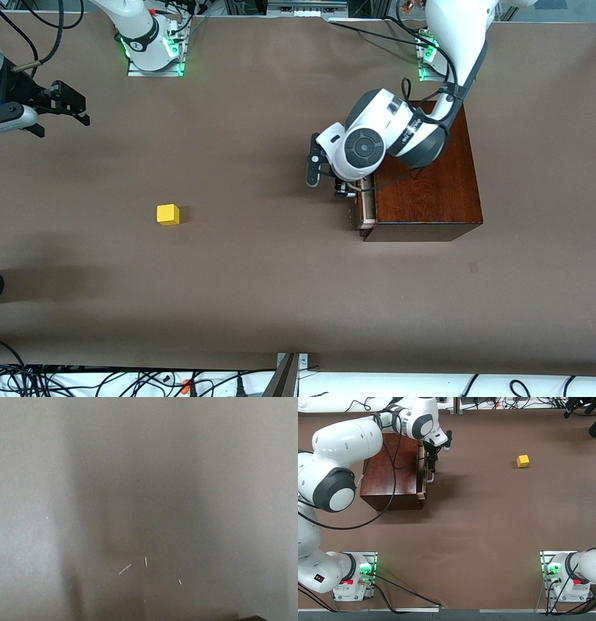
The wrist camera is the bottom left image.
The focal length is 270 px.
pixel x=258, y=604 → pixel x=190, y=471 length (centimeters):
19.0
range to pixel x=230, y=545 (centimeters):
32.2
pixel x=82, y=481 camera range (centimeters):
28.2
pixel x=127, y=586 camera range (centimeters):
28.8
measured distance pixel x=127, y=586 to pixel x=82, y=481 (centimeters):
12.2
